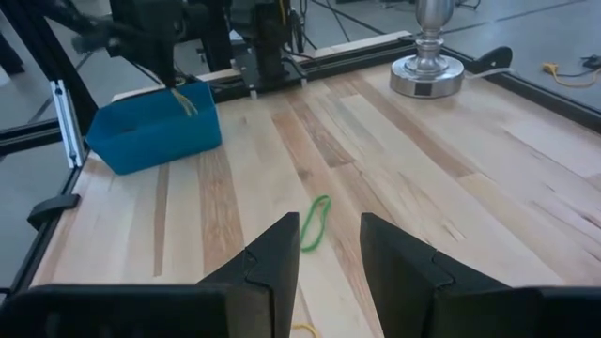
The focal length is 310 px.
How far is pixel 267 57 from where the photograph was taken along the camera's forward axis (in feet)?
1.97

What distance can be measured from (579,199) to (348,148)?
10.67 inches

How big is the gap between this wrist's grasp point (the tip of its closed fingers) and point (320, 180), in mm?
293

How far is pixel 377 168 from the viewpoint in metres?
0.41

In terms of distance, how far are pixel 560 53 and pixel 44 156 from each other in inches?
136.50

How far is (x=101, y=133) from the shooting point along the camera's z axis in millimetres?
467

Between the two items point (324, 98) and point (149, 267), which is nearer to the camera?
point (149, 267)

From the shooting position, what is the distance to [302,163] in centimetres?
43.4

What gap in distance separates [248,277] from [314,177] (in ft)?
1.14

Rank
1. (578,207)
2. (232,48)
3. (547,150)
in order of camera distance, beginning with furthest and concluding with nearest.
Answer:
1. (232,48)
2. (547,150)
3. (578,207)

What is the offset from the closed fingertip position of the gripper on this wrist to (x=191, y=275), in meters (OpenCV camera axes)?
(-0.124, 0.089, 0.203)

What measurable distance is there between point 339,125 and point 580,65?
9.612 ft

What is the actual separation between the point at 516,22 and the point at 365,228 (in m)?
4.25

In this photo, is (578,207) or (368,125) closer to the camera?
(578,207)

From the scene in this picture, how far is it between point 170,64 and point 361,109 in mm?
313

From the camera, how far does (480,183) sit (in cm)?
36.5

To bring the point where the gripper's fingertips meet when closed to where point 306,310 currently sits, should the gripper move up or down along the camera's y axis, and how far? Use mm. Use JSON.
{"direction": "down", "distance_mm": 106}

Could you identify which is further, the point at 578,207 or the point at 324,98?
the point at 324,98

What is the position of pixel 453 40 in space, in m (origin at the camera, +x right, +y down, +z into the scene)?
(1.538, -1.318, 3.069)

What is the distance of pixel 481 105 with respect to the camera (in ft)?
1.63

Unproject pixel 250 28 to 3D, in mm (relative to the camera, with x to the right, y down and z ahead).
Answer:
(-93, -257, 549)

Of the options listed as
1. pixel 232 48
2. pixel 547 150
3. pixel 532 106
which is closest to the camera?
pixel 547 150

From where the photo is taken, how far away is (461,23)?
3.43 meters

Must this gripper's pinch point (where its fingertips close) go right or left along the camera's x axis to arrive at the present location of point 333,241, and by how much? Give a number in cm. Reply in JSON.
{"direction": "right", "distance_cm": 2.4}

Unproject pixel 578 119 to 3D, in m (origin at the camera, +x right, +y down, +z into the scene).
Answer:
(0.396, -0.073, 0.431)

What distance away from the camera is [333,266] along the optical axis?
0.30 m

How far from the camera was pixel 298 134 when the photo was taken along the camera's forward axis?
49.4cm
